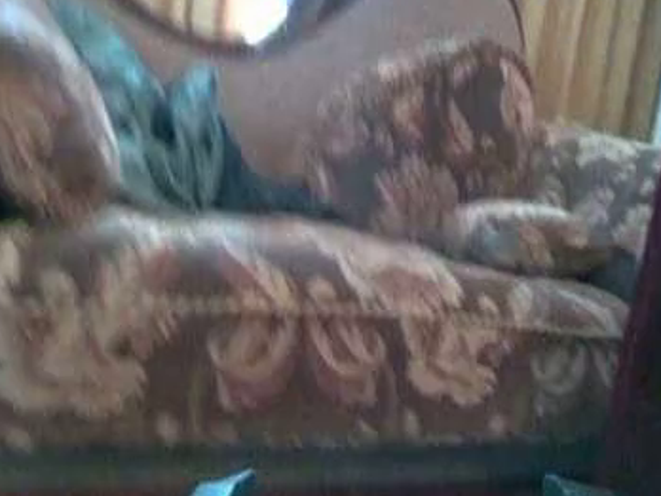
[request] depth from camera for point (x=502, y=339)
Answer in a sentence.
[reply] Its depth is about 110.3 centimetres.
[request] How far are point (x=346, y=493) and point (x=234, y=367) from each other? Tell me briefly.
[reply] Best guess: 32.1 centimetres.
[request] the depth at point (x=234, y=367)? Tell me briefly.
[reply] Somewhere near 92.7 centimetres.
